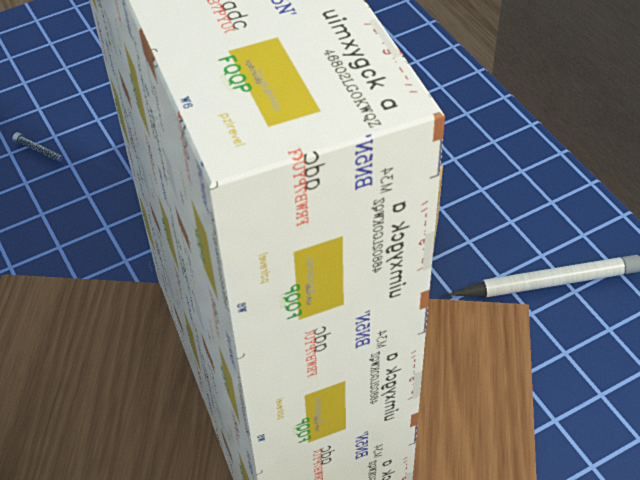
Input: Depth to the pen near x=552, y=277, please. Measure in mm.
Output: 494
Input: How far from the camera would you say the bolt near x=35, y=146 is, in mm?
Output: 566
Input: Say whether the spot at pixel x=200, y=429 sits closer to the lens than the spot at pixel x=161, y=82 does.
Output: No
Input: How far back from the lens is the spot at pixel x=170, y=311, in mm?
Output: 492
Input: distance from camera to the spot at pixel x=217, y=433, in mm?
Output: 444
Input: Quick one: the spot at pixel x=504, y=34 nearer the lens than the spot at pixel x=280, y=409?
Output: No
